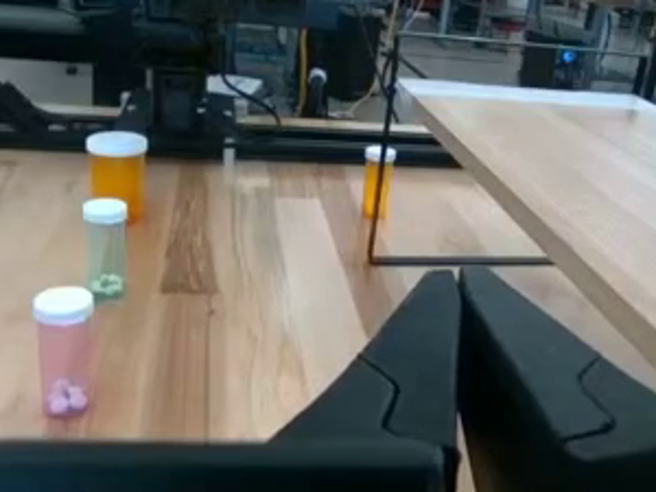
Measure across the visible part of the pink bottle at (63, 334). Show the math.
True size: about 6.6 cm
Edges: (63, 287), (63, 416)
Size in the image = 416 - 287 = 129 px
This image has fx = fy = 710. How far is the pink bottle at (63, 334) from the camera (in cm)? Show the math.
Depth = focal length * true size / size in the image = 710 * 6.6 / 129 = 36.3 cm
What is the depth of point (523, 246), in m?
0.627
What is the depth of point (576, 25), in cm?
430.9
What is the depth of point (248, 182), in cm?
69.3
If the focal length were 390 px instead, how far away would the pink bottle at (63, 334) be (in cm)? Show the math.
Depth = focal length * true size / size in the image = 390 * 6.6 / 129 = 20.0 cm
